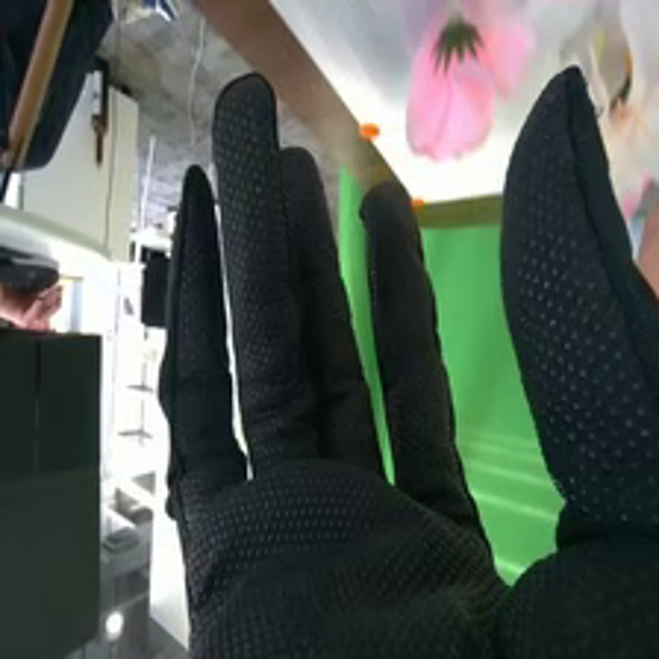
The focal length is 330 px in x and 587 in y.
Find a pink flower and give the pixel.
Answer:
(445,130)

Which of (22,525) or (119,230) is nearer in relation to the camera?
(22,525)

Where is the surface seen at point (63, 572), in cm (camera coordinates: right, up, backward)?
(-48.5, -24.8, -59.3)

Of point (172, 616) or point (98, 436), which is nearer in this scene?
point (98, 436)

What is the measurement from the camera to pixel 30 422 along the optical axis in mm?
556

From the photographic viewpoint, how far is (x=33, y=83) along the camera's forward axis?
2.136 feet

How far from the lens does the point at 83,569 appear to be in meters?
0.624

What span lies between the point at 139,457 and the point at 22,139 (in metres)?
2.590

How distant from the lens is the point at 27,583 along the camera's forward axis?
547 millimetres

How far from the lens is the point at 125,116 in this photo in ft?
5.352

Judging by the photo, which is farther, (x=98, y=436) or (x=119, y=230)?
(x=119, y=230)

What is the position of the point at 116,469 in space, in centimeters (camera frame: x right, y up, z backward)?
(-178.8, -66.0, -272.2)

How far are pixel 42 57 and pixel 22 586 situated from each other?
558 mm

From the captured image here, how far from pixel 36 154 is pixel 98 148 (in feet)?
1.995

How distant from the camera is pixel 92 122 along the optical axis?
1.476 meters

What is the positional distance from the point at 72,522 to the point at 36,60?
511mm

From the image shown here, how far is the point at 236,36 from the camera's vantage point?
0.148 metres

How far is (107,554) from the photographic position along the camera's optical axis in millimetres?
2615
